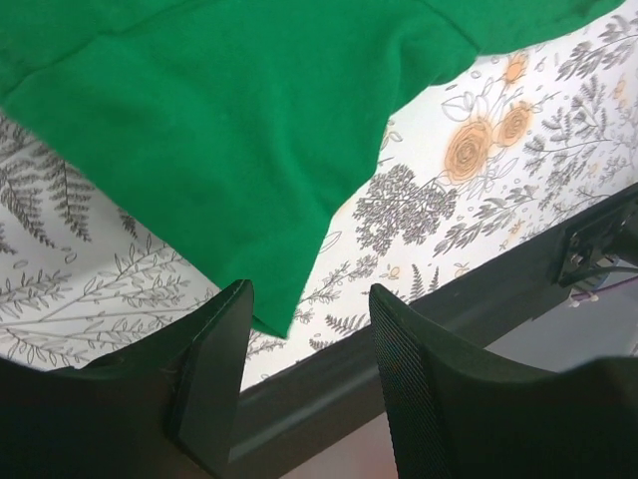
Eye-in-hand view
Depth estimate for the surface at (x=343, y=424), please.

0.332 meters

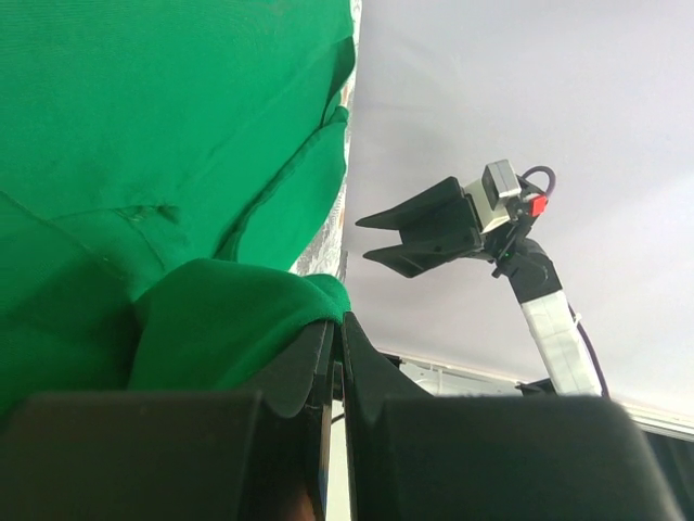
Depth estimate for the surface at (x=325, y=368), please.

0.092 meters

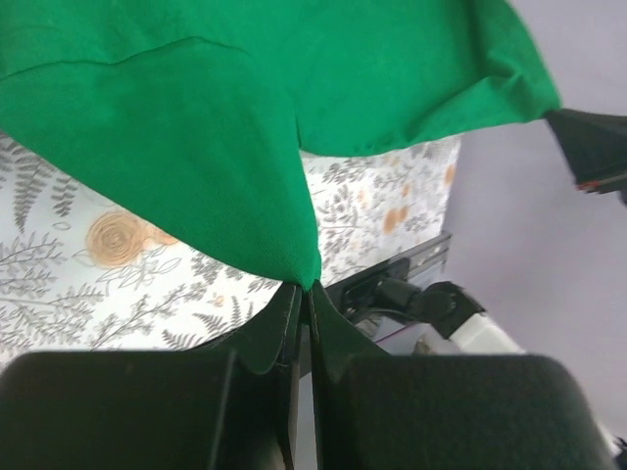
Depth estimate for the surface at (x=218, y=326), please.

0.358 meters

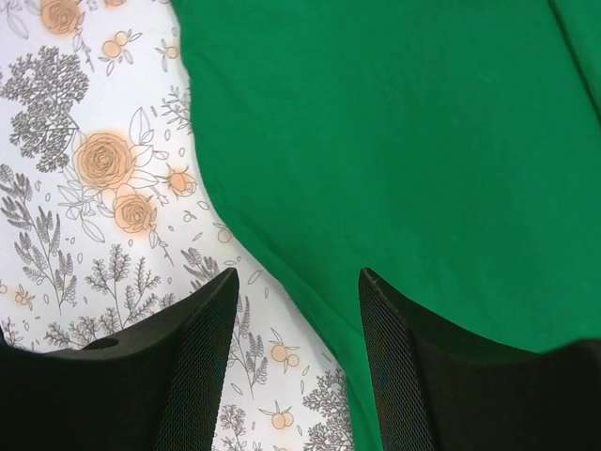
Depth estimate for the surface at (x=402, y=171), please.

0.252 meters

